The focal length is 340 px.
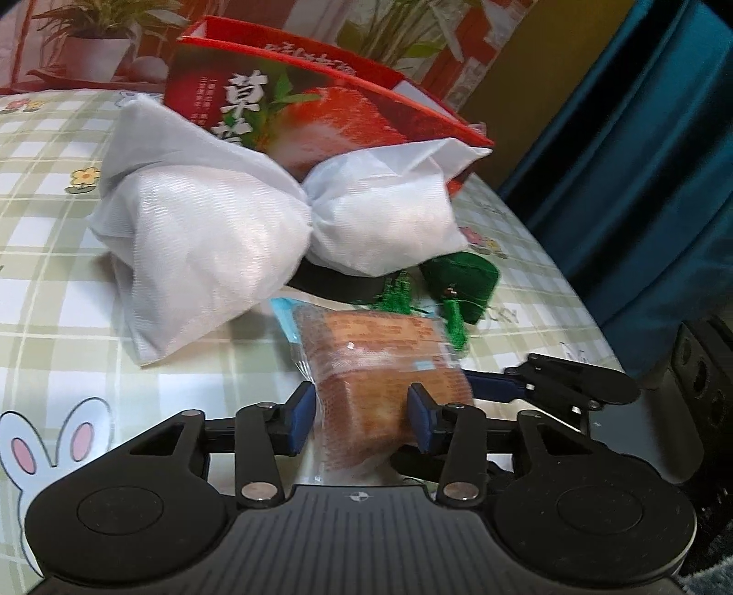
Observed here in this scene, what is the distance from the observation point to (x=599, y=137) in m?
0.570

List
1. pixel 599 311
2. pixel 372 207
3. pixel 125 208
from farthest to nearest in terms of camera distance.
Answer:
pixel 599 311
pixel 372 207
pixel 125 208

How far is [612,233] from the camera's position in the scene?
55.9cm

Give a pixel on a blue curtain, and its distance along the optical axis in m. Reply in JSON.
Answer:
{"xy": [642, 183], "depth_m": 0.479}

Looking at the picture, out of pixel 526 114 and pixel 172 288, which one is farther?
pixel 526 114

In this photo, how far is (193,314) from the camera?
6.31 inches

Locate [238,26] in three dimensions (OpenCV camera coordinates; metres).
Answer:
(-0.145, -0.338, 0.285)

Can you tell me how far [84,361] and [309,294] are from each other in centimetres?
15.6

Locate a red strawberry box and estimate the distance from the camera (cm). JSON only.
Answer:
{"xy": [297, 105], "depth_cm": 21.8}

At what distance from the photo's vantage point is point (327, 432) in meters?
0.140

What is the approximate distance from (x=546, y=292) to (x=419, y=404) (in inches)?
16.79

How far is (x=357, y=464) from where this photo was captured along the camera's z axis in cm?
13.5

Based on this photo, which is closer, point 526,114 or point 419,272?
point 419,272

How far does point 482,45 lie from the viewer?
47.8 centimetres

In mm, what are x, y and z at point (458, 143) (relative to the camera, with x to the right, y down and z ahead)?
(77, -130, 241)

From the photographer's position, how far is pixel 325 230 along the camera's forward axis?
0.210m

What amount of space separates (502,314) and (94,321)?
36.4 cm

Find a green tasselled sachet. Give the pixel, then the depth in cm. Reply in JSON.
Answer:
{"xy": [462, 279], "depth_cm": 27.9}

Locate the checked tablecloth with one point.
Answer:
(46, 274)

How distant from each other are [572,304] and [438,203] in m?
0.383

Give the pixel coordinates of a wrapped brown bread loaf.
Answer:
[380,348]

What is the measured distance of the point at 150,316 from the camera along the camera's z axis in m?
0.153
